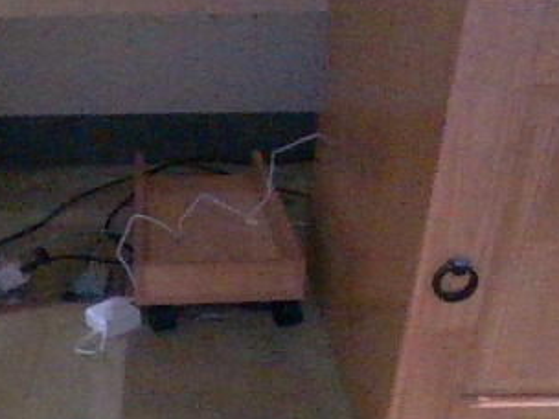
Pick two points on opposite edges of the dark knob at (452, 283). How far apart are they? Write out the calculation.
Actual span ≈ 4.3 cm
Edges: (439, 297), (471, 265)
Span in the image = √((471 − 439)² + (297 − 265)²) = 45 px
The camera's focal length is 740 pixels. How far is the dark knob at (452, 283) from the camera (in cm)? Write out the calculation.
Depth = focal length × actual span / span in the image = 740 × 4.3 / 45 = 70.7 cm
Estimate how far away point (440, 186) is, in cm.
65.7
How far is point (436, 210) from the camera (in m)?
0.668
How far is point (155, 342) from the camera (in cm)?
113.7
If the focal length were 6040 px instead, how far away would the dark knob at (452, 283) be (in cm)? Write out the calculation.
Depth = focal length × actual span / span in the image = 6040 × 4.3 / 45 = 577.2 cm
